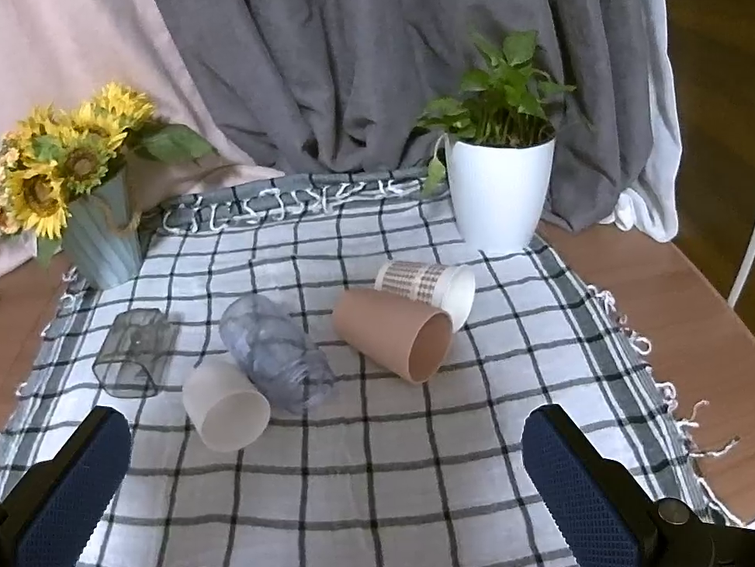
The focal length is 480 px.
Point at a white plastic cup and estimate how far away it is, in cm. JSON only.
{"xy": [226, 405], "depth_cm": 38.9}
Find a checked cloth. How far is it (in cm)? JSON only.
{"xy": [358, 530], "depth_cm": 33.6}
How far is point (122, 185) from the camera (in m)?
0.600
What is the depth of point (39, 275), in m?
0.733
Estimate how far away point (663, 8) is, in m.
0.424
